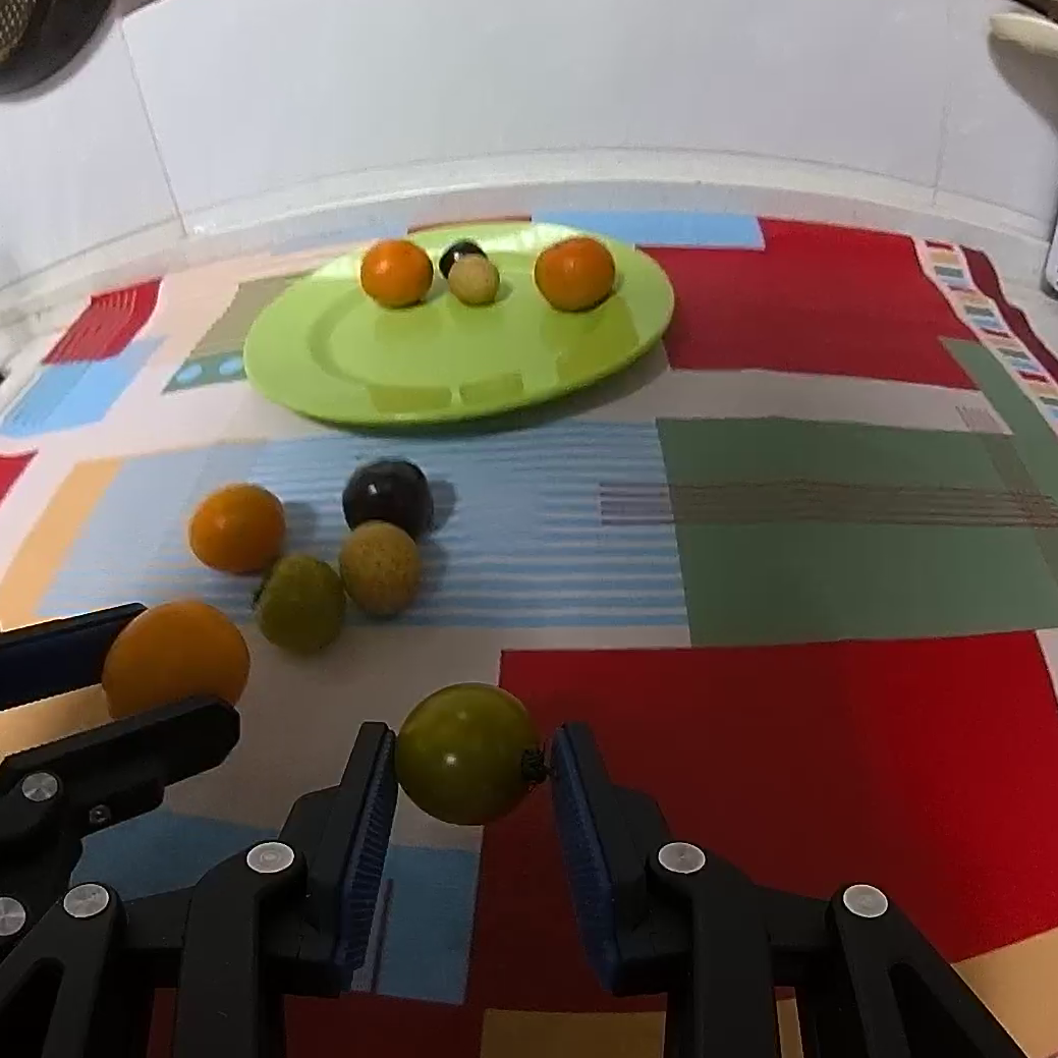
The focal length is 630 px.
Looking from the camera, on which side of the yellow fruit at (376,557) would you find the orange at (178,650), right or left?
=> left
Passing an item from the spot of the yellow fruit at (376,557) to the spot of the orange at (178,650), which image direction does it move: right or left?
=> left
